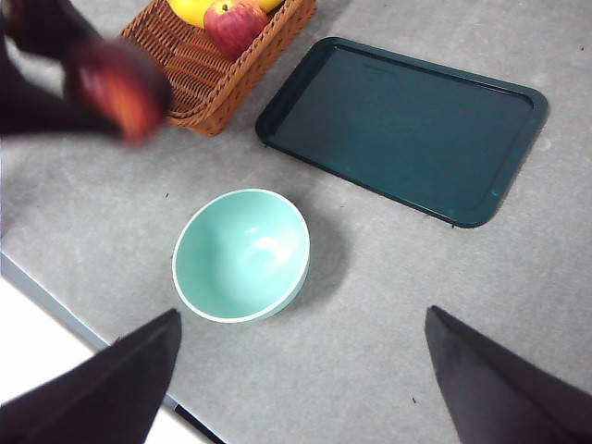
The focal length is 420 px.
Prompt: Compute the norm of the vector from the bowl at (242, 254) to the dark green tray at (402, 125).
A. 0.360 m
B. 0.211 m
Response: B.

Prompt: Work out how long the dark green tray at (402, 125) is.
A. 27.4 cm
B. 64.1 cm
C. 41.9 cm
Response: A.

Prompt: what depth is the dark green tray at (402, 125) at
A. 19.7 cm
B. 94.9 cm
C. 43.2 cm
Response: C.

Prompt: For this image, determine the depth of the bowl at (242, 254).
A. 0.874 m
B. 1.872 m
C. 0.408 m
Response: C.

